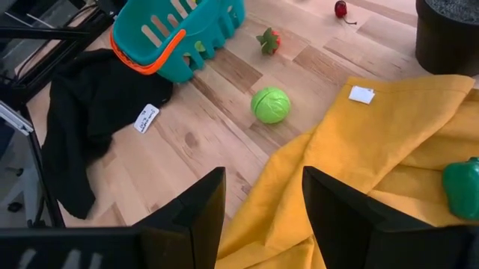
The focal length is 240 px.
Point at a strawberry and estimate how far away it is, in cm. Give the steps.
Pixel: (270, 39)
Endpoints: (263, 33), (275, 50)
Size in pixels = sqrt((275 - 263)^2 + (50 - 33)^2) = 21 px
Physical size ≈ 3.2 cm
Depth = focal length * physical size / size in pixels = 240 * 3.2 / 21 = 36.6 cm
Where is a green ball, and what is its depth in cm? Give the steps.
Pixel: (270, 101)
Endpoints: (257, 92), (284, 118)
Size in pixels = sqrt((284 - 257)^2 + (118 - 92)^2) = 37 px
Physical size ≈ 5.0 cm
Depth = focal length * physical size / size in pixels = 240 * 5.0 / 37 = 32.4 cm
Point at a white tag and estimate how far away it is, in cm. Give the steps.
Pixel: (150, 111)
Endpoints: (137, 130), (154, 106)
Size in pixels = sqrt((154 - 137)^2 + (130 - 106)^2) = 29 px
Physical size ≈ 5.1 cm
Depth = focal length * physical size / size in pixels = 240 * 5.1 / 29 = 42.2 cm
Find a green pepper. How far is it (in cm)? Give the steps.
Pixel: (461, 172)
Endpoints: (460, 162), (460, 217)
Size in pixels = 217 - 162 = 55 px
Physical size ≈ 5.0 cm
Depth = focal length * physical size / size in pixels = 240 * 5.0 / 55 = 21.8 cm
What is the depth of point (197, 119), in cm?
39.3
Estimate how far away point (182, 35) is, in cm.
34.5
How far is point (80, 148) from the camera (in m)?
0.42
